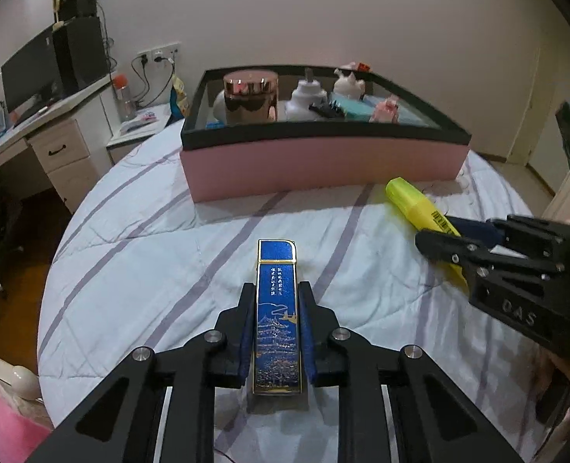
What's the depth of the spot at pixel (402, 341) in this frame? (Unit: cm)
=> About 10.8 centimeters
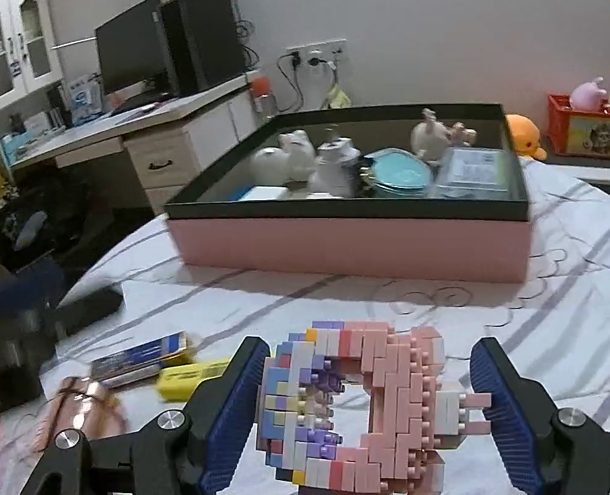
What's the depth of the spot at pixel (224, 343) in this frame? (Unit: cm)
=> About 23.5 centimeters
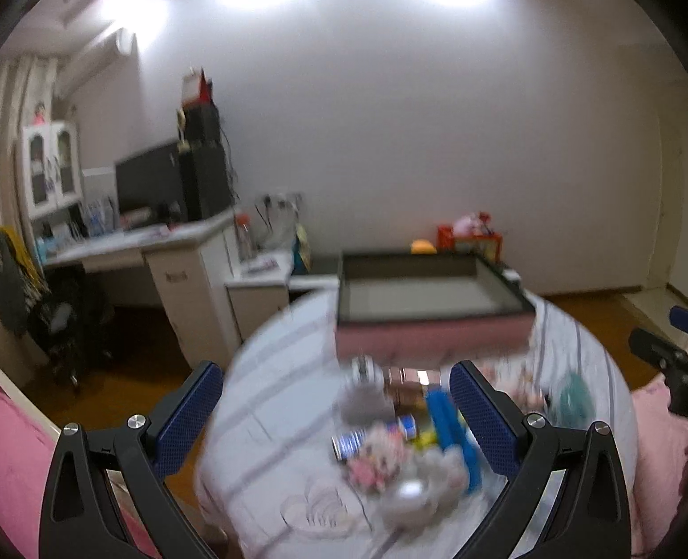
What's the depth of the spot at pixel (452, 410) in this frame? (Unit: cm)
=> About 20.6 centimeters
